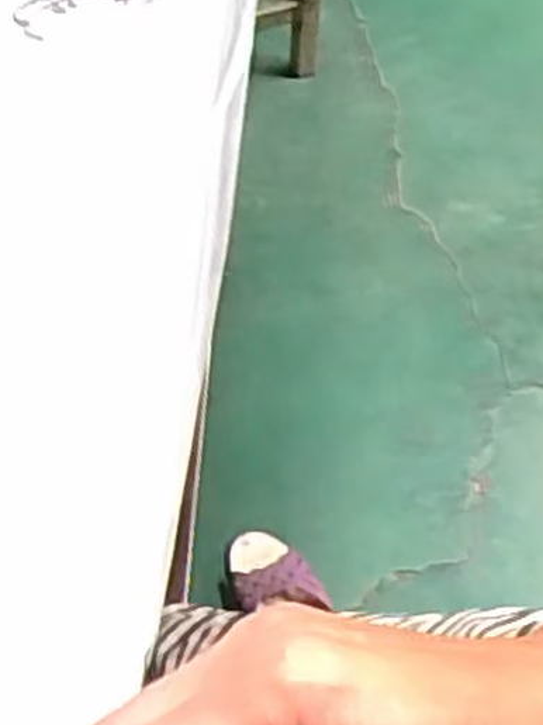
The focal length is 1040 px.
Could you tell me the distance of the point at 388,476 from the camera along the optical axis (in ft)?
4.043

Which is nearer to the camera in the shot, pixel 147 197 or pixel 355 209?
pixel 147 197

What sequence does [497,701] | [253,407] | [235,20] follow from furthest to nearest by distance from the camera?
[253,407]
[235,20]
[497,701]

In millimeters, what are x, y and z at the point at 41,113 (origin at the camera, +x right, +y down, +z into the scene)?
(-93, -101, 421)

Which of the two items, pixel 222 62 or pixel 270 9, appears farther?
pixel 270 9

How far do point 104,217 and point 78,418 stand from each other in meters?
0.089

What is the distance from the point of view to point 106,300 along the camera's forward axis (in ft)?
1.288

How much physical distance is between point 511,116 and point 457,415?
500 mm

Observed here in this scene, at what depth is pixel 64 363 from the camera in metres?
0.372

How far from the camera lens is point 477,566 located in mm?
1178

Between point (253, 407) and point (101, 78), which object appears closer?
point (101, 78)

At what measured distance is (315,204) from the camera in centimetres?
142.9

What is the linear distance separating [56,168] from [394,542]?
851mm

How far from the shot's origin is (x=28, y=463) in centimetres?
35.0

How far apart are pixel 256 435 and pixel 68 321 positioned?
2.783 feet

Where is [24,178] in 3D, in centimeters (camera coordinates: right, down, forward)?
(-9.7, -7.2, 40.5)

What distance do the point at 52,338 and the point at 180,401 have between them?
5.2 cm

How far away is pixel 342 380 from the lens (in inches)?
50.37

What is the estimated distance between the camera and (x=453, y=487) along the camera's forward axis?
1.234 meters

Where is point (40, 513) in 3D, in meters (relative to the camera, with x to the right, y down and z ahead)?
(-0.078, 0.051, 0.341)

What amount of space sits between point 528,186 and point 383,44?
0.335 m

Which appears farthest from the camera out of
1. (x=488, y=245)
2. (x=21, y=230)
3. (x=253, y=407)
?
(x=488, y=245)

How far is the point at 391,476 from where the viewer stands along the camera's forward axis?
4.042ft
